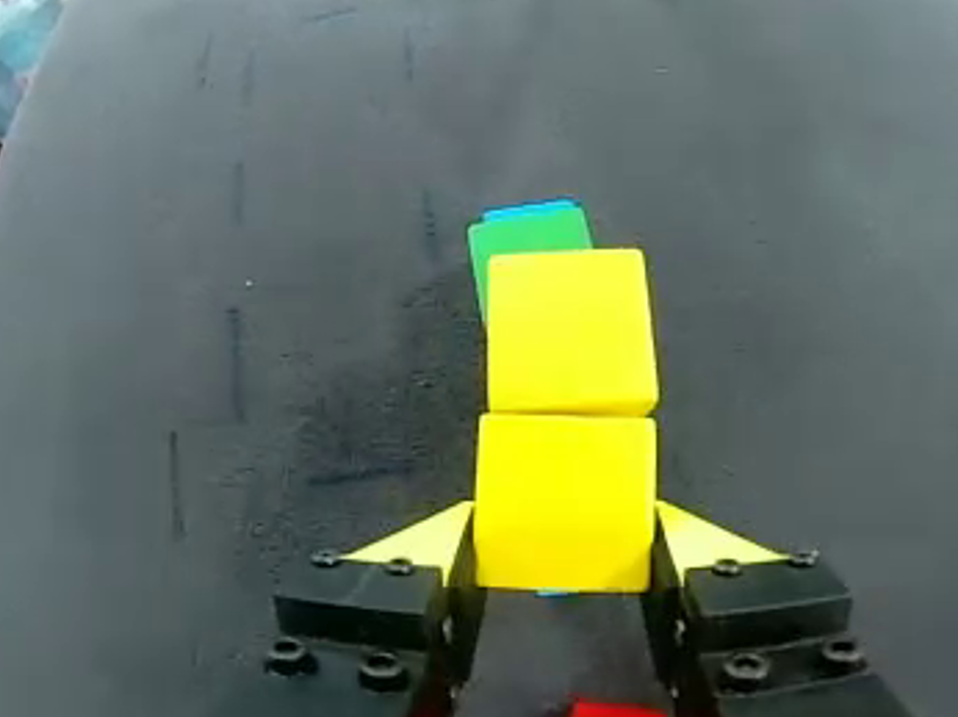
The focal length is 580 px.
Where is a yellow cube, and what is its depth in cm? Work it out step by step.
Pixel: (568, 483)
Opposite edges: (474, 503), (654, 503)
Span in pixels = 654 − 474 = 180 px
Real span ≈ 3.2 cm
Distance from the camera = focal length × real span ÷ span in pixels = 580 × 3.2 ÷ 180 = 10.3 cm
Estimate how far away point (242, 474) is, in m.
0.18
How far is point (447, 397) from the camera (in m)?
0.19
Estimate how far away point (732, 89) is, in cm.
24.7
